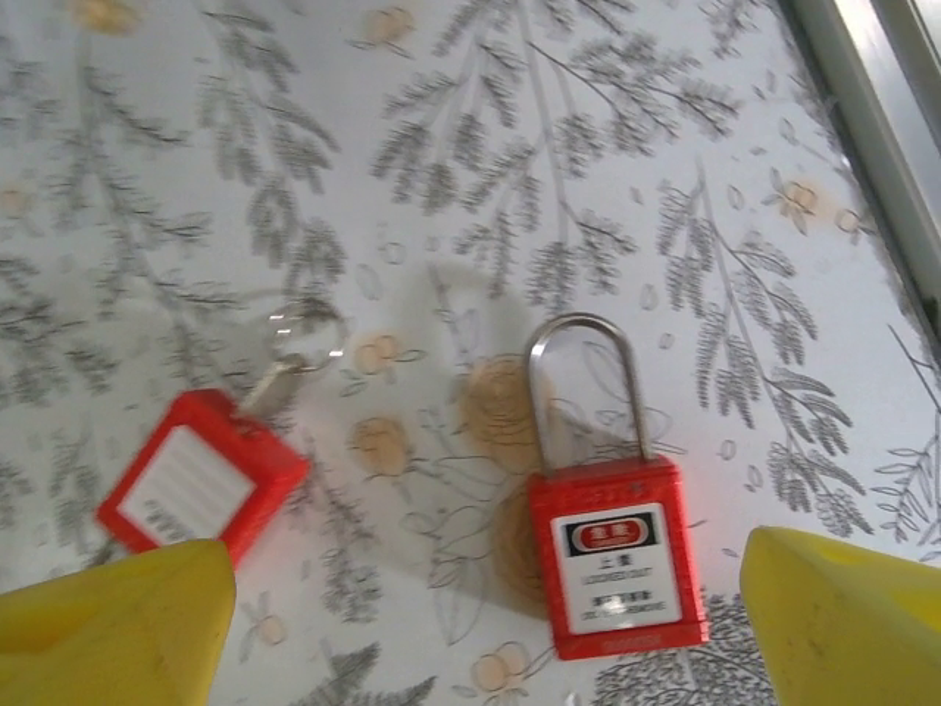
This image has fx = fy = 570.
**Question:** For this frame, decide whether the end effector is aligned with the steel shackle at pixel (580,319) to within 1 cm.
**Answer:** No

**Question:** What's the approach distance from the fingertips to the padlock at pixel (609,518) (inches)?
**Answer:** 1.6 in

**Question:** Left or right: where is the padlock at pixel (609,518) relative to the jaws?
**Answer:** Right

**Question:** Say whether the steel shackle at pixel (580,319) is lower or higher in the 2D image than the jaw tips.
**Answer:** Higher

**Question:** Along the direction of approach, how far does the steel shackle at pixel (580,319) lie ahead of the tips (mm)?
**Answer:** 76 mm

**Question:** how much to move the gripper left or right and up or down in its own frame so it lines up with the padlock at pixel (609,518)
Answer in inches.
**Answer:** 1.2 in right / 1.1 in down

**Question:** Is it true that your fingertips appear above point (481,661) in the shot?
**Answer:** Yes

